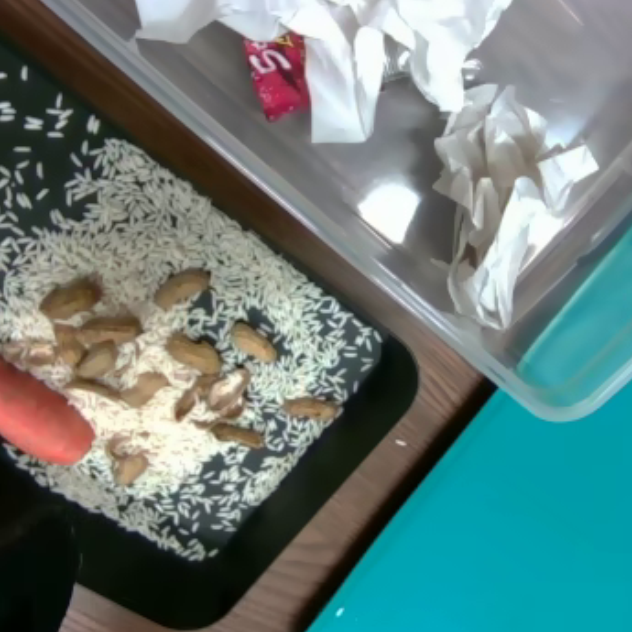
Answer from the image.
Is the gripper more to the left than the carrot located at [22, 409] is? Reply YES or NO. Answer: NO
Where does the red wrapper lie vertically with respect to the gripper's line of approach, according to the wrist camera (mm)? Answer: 65 up
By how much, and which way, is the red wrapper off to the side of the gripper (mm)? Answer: 32 to the left
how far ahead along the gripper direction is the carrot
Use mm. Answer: 154
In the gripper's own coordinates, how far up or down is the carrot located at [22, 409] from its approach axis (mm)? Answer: 80 down
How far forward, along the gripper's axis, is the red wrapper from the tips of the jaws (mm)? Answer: 176
